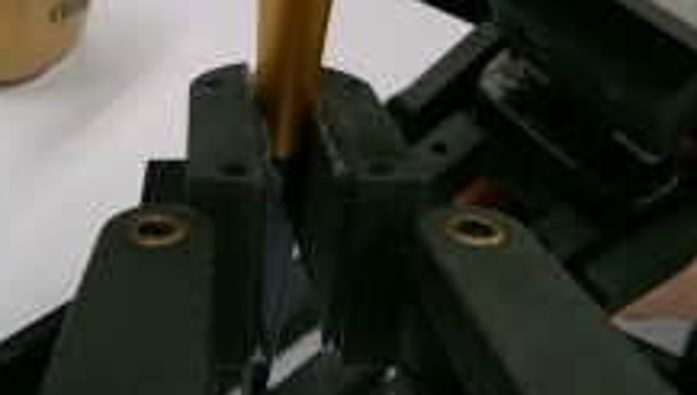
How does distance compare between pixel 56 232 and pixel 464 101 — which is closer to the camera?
pixel 464 101

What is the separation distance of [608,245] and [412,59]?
26.6cm

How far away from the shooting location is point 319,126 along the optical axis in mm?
97

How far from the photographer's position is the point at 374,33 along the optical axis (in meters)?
0.420

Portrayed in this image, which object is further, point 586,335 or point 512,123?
point 512,123

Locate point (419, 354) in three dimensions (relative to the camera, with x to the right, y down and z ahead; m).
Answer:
(0.008, 0.018, 0.084)

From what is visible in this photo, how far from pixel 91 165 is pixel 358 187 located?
0.624 ft

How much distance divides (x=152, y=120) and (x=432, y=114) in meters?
0.141

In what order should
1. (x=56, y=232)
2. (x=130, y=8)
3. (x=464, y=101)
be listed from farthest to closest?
1. (x=130, y=8)
2. (x=56, y=232)
3. (x=464, y=101)

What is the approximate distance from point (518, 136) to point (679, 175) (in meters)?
0.033

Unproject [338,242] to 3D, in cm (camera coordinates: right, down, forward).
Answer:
(-0.1, 0.5, 8.6)

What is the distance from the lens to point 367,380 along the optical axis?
158mm

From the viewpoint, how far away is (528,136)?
17.1cm

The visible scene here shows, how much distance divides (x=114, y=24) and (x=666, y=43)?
254 millimetres

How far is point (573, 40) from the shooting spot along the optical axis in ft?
0.472

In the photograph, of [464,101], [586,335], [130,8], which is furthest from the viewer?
[130,8]

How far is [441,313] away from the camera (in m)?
0.072

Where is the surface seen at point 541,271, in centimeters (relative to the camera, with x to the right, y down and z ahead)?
(1.8, 0.7, 7.2)

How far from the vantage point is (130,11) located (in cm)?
33.3

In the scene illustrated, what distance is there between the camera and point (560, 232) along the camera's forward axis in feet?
0.534

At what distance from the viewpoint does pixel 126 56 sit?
30.5 cm

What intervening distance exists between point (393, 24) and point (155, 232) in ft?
1.275

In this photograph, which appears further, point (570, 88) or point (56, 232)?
point (56, 232)
